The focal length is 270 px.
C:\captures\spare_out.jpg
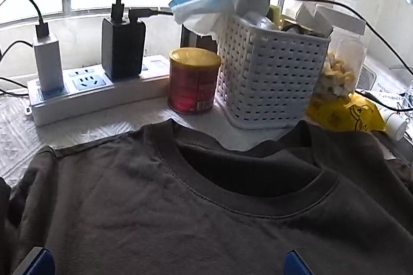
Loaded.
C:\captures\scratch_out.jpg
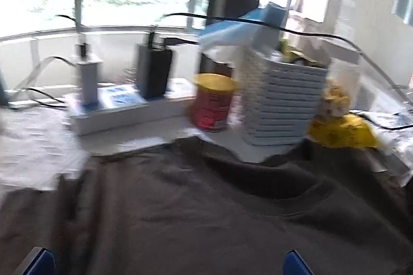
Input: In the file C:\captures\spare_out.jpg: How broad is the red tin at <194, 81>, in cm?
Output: About 5 centimeters across.
